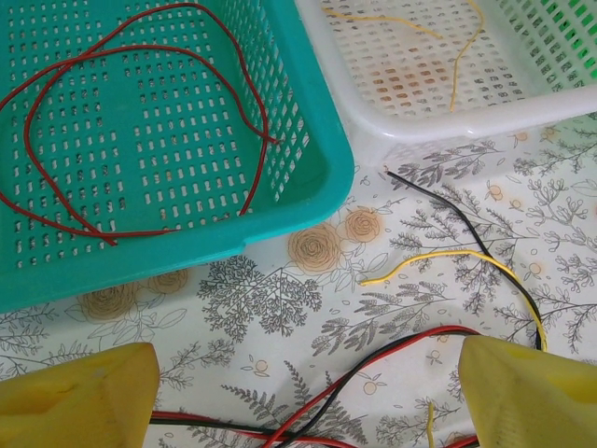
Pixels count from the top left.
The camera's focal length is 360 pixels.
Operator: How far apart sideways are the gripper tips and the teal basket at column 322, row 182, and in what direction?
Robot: 0.8 cm to the right or so.
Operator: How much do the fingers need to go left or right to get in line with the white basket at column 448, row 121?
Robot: It comes to 7.5 cm to the right.
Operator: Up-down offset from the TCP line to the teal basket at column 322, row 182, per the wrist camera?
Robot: Target offset 1.3 cm up.
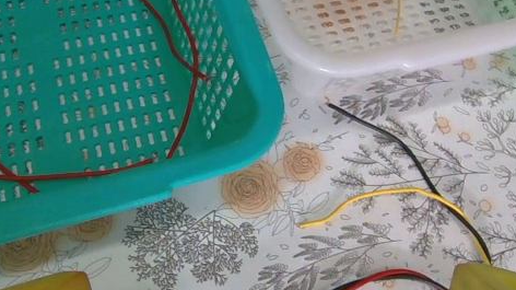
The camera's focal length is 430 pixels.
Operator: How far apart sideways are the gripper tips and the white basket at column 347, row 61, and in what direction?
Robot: 4.1 cm to the right or so.
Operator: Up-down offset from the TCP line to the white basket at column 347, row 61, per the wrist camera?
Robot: Target offset 0.9 cm up.
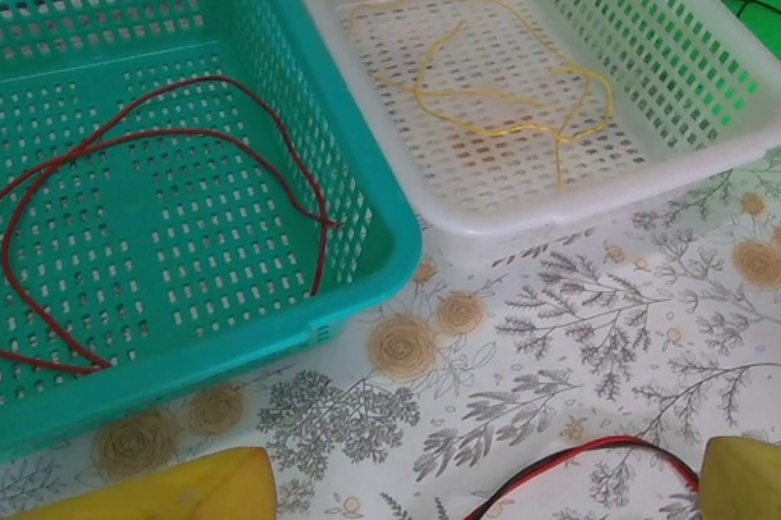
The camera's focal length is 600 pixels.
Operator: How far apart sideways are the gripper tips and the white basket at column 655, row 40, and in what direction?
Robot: 13.1 cm to the right or so.
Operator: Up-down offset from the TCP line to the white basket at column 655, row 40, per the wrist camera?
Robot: Target offset 2.2 cm up.
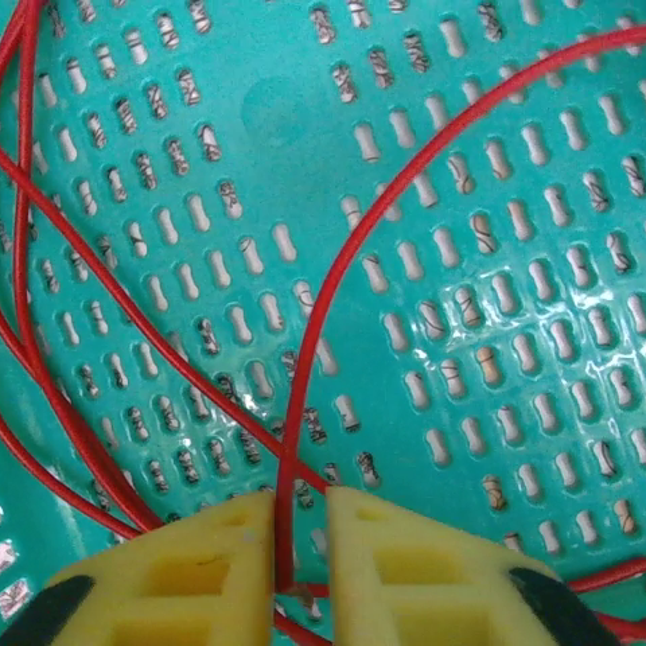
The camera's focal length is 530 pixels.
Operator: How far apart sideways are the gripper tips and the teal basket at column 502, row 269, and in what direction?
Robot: 4.8 cm to the right or so.
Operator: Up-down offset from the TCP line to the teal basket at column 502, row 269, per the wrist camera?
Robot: Target offset 2.9 cm up.
